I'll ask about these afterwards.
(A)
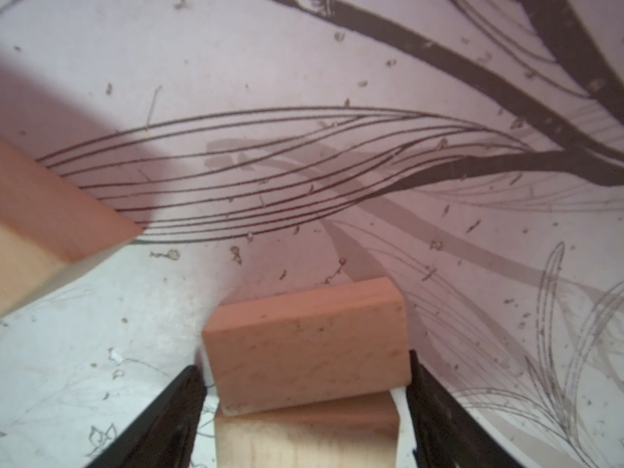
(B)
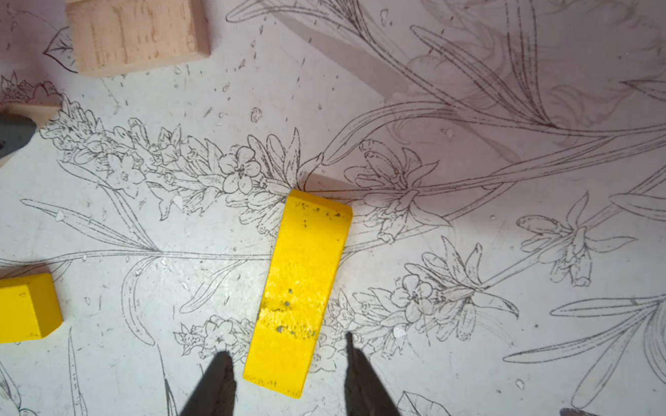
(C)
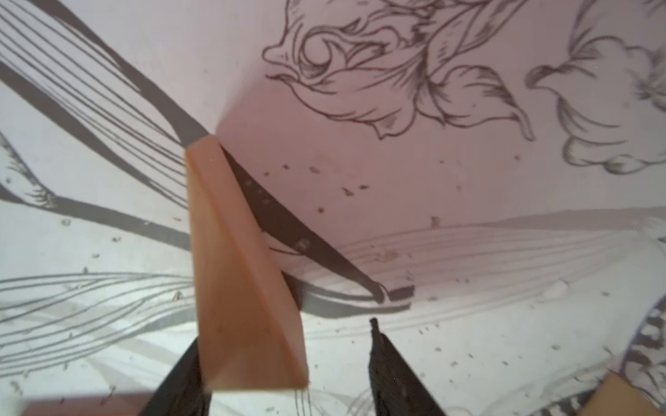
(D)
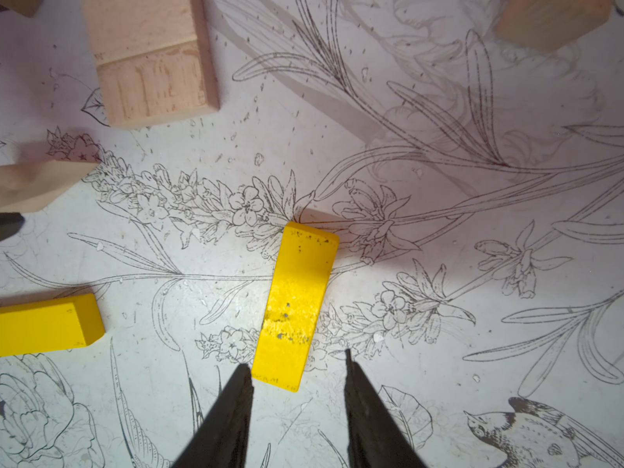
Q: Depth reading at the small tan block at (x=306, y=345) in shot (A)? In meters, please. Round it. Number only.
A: 0.08
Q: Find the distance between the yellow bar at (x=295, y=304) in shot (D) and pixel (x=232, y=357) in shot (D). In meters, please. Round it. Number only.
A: 0.07
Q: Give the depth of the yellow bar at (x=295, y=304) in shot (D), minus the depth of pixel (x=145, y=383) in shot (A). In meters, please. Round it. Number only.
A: 0.05
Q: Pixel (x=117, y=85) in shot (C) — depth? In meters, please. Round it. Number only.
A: 0.08
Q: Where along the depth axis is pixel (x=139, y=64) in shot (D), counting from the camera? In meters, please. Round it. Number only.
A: 0.13
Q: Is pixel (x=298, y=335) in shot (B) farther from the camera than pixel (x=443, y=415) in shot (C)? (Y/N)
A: Y
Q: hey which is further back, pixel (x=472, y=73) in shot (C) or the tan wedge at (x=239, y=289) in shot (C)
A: pixel (x=472, y=73) in shot (C)
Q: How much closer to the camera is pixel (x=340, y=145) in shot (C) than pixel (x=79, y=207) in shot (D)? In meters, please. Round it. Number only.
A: 0.07
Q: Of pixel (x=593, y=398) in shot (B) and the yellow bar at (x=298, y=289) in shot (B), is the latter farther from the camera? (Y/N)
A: N
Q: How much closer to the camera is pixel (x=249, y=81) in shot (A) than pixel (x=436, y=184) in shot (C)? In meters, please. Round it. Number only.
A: 0.03
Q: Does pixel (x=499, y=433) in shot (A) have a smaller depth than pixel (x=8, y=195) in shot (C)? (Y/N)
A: N
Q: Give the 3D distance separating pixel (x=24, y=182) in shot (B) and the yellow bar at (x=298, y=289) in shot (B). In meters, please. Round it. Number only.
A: 0.16
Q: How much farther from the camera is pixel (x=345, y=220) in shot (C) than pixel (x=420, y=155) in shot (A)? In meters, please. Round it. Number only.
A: 0.02
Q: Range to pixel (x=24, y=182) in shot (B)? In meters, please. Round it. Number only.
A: 0.17
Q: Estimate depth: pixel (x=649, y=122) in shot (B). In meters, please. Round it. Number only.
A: 0.16
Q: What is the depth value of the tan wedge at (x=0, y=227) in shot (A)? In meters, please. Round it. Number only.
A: 0.05
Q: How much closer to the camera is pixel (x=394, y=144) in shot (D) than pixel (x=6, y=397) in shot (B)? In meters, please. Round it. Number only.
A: 0.05
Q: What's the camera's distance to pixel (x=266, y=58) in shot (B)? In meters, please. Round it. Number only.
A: 0.15
